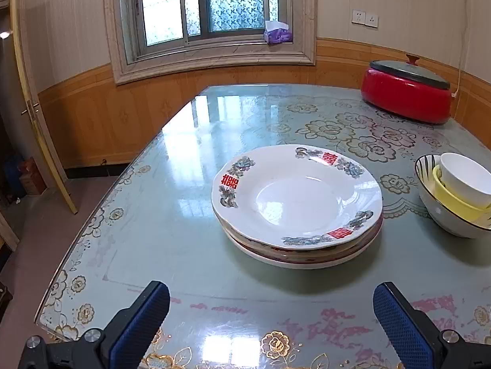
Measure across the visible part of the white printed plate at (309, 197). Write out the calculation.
Real span ~ 19.1 cm
Edges: (212, 190), (382, 203)
Apparent span = sqrt((382 - 212)**2 + (203 - 190)**2) = 170 px
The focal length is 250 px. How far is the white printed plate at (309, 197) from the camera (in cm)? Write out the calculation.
Distance = focal length * real span / apparent span = 250 * 19.1 / 170 = 28.1 cm
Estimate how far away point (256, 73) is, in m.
1.361
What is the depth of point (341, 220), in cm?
26.1
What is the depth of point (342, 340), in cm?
19.4
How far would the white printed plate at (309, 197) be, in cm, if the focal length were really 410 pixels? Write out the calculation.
Distance = focal length * real span / apparent span = 410 * 19.1 / 170 = 46.1 cm
